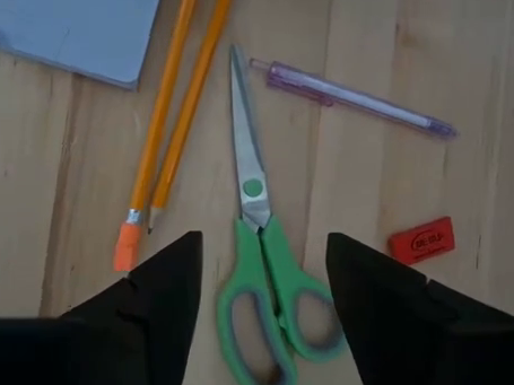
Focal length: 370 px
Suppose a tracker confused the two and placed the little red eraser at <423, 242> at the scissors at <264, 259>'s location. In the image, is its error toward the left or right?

left

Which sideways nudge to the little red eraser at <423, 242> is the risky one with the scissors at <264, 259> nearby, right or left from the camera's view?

left

